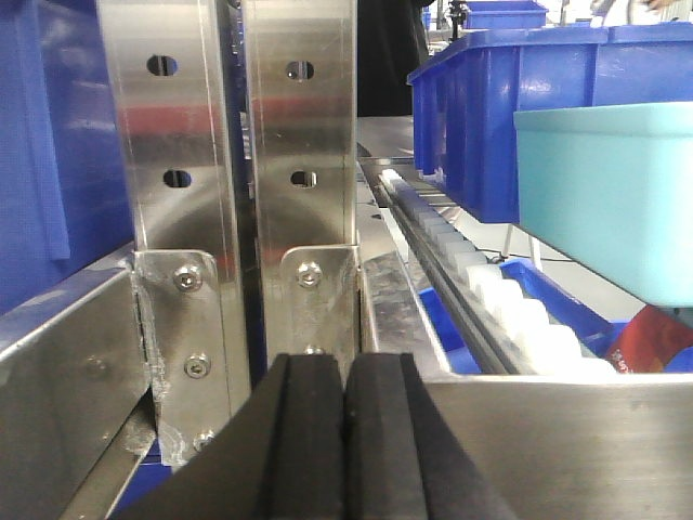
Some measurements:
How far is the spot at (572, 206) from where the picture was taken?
0.382 m

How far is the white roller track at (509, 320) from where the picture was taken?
0.302 m

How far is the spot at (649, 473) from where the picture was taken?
0.158 m

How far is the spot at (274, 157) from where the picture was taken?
0.251 m

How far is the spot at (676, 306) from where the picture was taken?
0.292 m

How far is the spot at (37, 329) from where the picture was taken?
0.207 m

